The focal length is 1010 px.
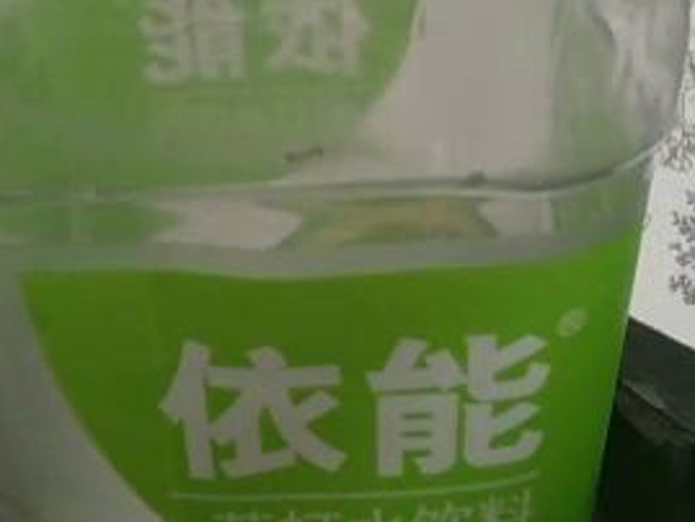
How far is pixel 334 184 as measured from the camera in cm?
6.7

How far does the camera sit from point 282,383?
0.071 meters

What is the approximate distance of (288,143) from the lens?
0.218ft

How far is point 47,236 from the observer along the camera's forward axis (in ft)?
0.216

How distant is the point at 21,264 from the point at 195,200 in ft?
0.041

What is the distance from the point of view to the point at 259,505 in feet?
0.250

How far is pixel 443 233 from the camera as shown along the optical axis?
68 mm

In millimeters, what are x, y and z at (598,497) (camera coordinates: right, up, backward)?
(21, -20, -90)

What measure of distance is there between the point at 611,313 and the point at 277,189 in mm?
28

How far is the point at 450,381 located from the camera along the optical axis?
7.2 centimetres

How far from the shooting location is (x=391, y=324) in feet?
0.226

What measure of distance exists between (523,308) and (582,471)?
0.065 ft

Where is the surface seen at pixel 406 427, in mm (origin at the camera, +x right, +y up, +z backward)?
(4, -11, -73)

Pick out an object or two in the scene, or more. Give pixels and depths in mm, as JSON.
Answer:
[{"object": "green-label bottle", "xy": [329, 352], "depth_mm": 70}]
